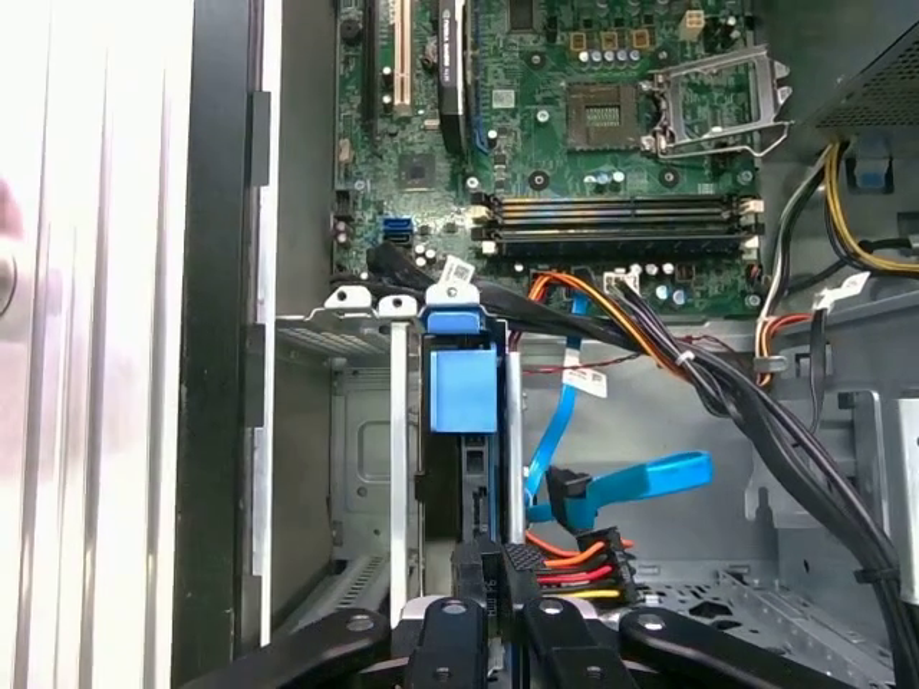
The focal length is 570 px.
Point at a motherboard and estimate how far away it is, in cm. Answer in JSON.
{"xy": [503, 132], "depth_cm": 33.5}
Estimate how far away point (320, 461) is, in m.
0.312
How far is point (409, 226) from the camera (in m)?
0.325
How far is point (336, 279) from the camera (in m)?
0.309
